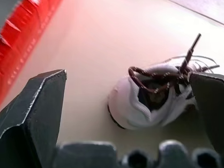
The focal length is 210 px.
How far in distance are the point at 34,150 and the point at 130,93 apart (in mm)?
117

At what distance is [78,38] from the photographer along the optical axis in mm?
245

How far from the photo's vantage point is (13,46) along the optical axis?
0.17 m

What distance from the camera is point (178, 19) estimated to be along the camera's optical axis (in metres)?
0.28

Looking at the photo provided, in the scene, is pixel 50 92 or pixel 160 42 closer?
pixel 50 92

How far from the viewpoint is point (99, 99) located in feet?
0.73

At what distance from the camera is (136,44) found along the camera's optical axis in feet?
0.84

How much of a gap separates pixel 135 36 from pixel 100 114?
0.11m

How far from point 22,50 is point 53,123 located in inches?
5.64

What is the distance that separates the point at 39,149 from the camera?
0.212 ft

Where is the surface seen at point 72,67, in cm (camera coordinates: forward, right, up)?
(23.2, -4.3, 1.8)

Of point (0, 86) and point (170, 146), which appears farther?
point (0, 86)

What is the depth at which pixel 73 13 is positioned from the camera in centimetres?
25.4

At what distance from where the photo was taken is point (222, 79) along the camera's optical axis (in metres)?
0.08

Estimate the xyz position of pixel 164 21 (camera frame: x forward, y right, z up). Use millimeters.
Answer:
(277, 70, 84)

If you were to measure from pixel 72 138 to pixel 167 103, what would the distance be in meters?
0.10

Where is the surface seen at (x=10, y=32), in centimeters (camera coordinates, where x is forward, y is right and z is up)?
(16.5, -8.1, 4.1)

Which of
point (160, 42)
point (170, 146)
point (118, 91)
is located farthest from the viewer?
point (160, 42)

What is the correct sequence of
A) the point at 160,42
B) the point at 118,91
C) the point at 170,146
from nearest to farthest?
the point at 170,146, the point at 118,91, the point at 160,42

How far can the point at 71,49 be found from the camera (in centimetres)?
23.9

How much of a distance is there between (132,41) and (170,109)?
11.1 centimetres

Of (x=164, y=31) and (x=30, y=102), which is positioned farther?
(x=164, y=31)

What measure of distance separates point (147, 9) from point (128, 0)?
0.092 ft
